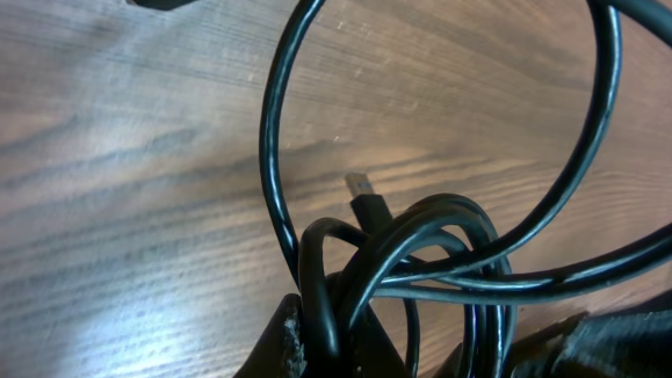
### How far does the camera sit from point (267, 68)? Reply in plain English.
Roughly 19.3 centimeters.

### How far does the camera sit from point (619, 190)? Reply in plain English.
Roughly 52.1 centimeters.

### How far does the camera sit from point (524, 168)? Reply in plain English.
Roughly 36.2 centimeters.

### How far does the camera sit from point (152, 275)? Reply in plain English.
Roughly 18.2 centimeters.

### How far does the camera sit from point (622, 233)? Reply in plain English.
Roughly 56.6 centimeters.

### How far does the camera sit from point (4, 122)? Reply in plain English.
Roughly 13.8 centimeters.

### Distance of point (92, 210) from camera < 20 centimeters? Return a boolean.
true

